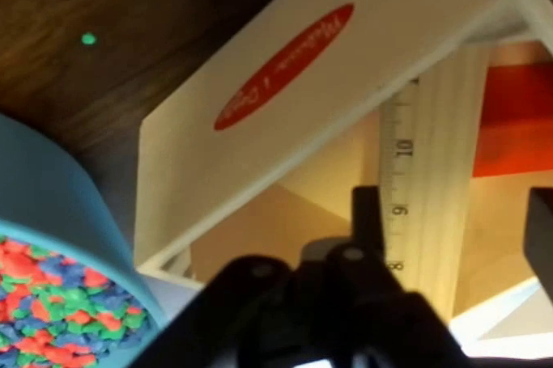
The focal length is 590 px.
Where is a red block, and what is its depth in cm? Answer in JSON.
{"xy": [535, 124], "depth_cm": 21.4}
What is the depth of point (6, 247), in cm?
17.1
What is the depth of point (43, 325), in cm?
21.7
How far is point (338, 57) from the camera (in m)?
0.15
